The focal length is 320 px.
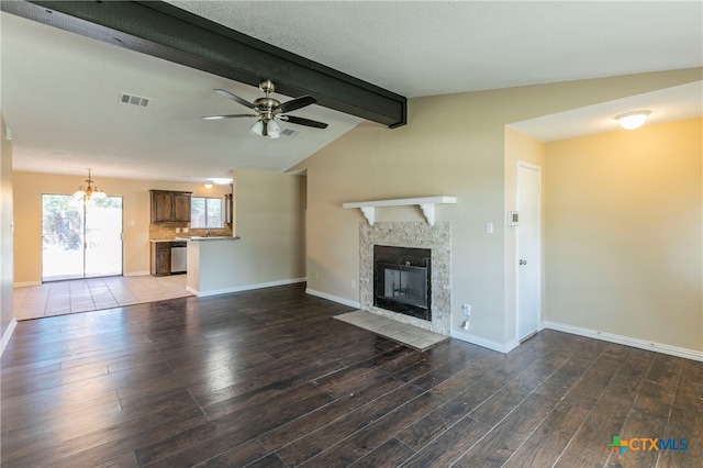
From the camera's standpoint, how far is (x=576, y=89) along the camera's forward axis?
304 cm

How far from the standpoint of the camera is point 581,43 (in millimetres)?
2334

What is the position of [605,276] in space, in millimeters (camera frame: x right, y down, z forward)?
(3018, 502, 3816)

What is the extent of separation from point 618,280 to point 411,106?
332 cm

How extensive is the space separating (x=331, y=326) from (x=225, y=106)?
3.25 metres

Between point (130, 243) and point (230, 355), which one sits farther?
point (130, 243)

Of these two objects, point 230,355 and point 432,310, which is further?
point 432,310

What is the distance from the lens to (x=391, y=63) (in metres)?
3.07

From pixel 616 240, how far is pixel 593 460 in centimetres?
276

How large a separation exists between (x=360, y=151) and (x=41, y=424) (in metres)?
4.71

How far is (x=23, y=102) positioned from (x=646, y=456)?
641 centimetres

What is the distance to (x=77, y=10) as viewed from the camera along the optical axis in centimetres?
203

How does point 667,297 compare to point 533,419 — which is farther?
point 667,297

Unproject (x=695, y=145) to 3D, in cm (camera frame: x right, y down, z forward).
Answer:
(347, -89, 324)

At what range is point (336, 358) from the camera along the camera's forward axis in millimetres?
3373

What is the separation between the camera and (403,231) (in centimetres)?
457

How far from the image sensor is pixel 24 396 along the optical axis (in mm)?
2605

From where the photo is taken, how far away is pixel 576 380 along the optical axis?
9.50 ft

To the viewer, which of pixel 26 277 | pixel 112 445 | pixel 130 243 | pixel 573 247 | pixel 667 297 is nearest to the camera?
pixel 112 445

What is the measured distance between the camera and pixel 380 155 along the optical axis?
4.96 metres

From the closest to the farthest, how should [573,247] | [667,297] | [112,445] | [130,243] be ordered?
[112,445], [667,297], [573,247], [130,243]

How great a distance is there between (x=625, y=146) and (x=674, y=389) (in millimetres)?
2506

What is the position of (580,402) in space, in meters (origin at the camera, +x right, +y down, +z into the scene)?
(1.81, 1.33, 2.54)
